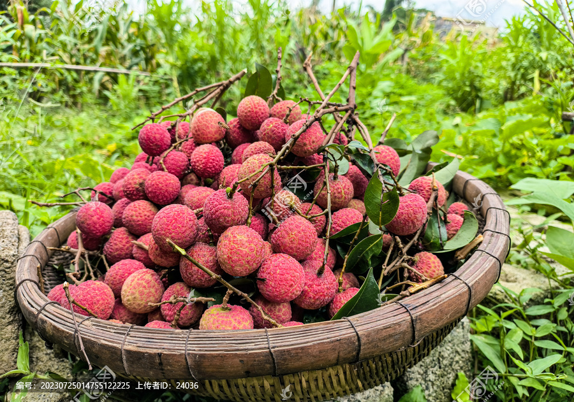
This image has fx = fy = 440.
Say the depth of the lychee fruit @ (226, 318). (Unit: cm) No need to be exact. Just the number. 26
If you measured straight from the green leaf @ (361, 299) to the lychee fruit @ (226, 318) with a ruler, what would you get? (Unit: cm) No need to be exact. Just the number. 8
Please estimate how far the spot at pixel (330, 200) lies from the basket rim @ (272, 343). (Unit: cm) No need to be exact. Just the number. 12
Which is the more faraway one, the spot at pixel (310, 289) or the spot at pixel (343, 332)? spot at pixel (310, 289)
Estimate depth: the green leaf @ (361, 299). (Unit: cm) No need to be exact. Just the number. 27
Tell me the distance from the viewpoint to the basket rim @ (272, 343). (Unit: cm) No need to be exact. Just the number. 24
Estimate, in the real 3D scene, the distance from the spot at pixel (343, 332) to the spot at pixel (310, 289). (Unit: cm) No need to be exact. Just the number. 5
